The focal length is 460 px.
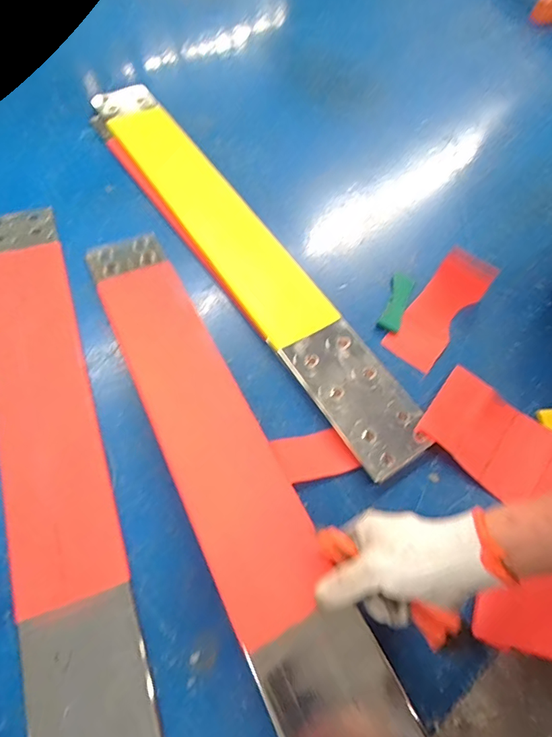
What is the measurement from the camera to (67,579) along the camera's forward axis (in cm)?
42.0

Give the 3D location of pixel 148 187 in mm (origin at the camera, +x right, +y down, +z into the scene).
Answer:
(-194, -274, 702)

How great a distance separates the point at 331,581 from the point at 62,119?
0.848 m

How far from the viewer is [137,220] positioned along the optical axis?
0.666 metres

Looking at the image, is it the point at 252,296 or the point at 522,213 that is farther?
the point at 522,213

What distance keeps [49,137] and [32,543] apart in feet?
2.173

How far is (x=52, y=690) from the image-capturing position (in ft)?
1.233

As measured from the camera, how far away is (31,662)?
385 millimetres

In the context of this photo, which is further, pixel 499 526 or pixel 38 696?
pixel 38 696

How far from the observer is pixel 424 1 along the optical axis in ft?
3.956

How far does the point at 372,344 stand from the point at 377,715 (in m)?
0.377

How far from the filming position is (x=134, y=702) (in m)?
0.379

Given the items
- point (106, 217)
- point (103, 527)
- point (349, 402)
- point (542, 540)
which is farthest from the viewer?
point (106, 217)

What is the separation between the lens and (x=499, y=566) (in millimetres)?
331

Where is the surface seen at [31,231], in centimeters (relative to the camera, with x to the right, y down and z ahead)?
(-34.1, -19.1, 64.4)

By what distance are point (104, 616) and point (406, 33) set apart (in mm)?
1433

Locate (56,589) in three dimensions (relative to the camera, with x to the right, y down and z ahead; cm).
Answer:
(-19.6, 19.8, 41.4)

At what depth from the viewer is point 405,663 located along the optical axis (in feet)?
1.373

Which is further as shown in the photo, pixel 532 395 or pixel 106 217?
pixel 106 217

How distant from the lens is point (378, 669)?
360 mm

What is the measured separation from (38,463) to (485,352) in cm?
54.7

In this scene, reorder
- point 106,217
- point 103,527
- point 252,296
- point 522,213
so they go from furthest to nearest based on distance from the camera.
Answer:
point 522,213 → point 106,217 → point 252,296 → point 103,527

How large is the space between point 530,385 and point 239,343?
0.367 metres
